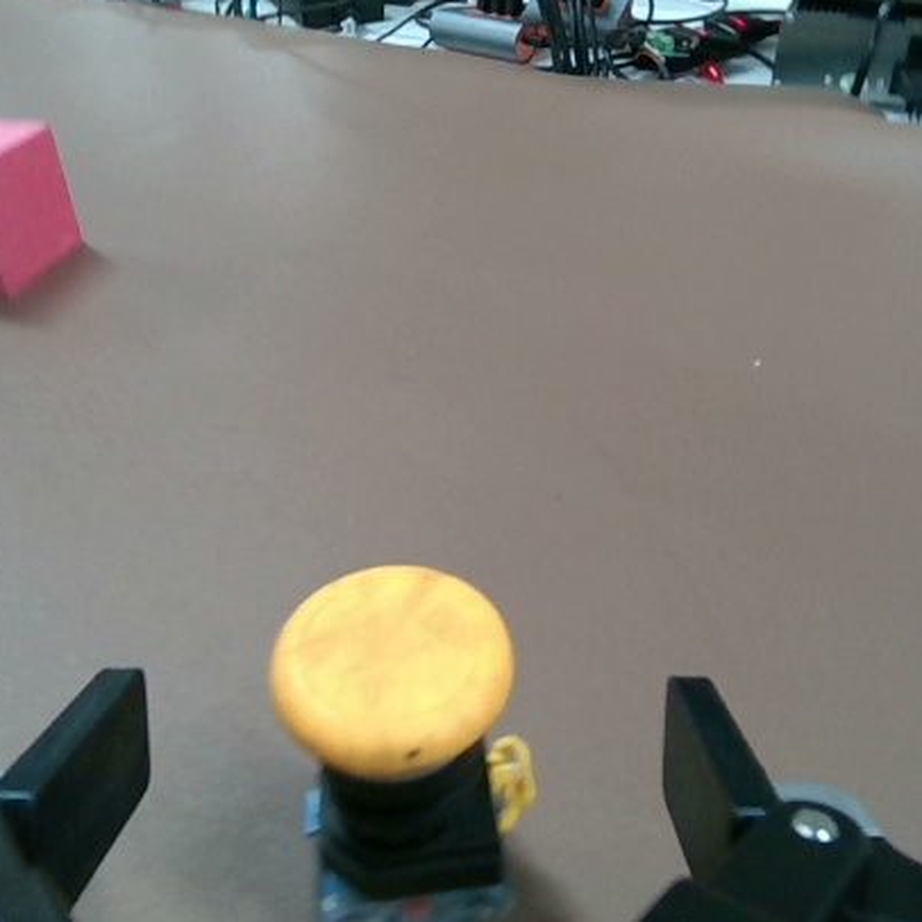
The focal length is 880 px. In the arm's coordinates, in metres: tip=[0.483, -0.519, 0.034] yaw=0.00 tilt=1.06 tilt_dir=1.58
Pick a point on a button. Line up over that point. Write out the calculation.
Button: pixel (396, 714)
Spot straight below the gripper: (408, 726)
Gap right in the image ≈ 0.001 m
Gap up in the image ≈ -0.021 m
Image right, in the arm's axes = (cos(yaw), sin(yaw)) = (cos(0.00), sin(0.00)) = (1.000, 0.000)
Image up, in the arm's axes = (-sin(yaw), cos(yaw)) = (0.000, 1.000)
Move = gap right × image right + gap up × image up = 0.001 × (1.000, 0.000) + (-0.021) × (0.000, 1.000) = (0.001, -0.021) m
Goal = tip + move = (0.483, -0.519) + (0.001, -0.021) = (0.484, -0.540) m
Distance to move = √(0.001² + (-0.021)²) = 0.021 m
Lined up before the move (within 0.02 m)? 0.021 ≥ 0.02, so no
